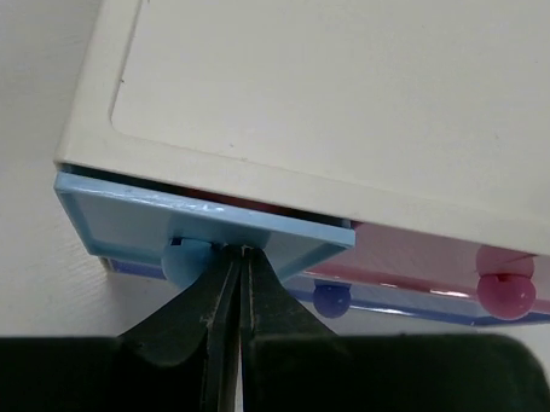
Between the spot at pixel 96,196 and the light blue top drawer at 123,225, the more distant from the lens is the light blue top drawer at 123,225.
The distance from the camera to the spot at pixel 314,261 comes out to fifteen centimetres.
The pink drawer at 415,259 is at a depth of sixteen centimetres.
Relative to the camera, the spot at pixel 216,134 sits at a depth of twelve centimetres.
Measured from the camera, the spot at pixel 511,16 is sixteen centimetres away.
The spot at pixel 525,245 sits fourteen centimetres from the camera.
